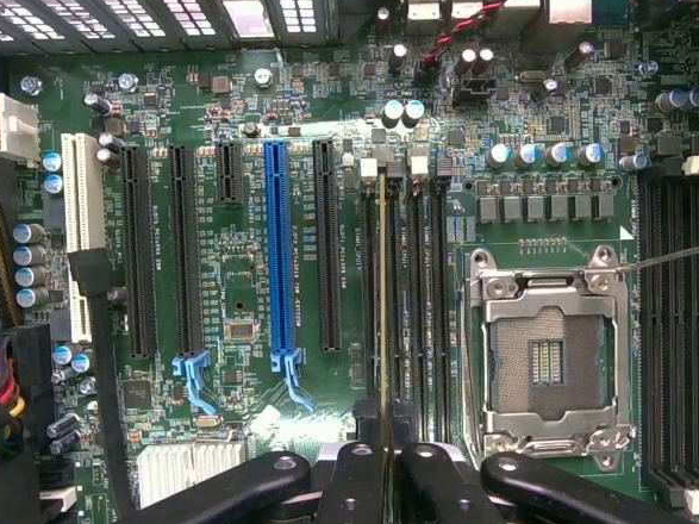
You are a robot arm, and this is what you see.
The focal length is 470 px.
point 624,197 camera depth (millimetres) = 208
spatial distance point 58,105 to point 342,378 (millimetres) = 172
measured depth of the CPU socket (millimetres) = 207
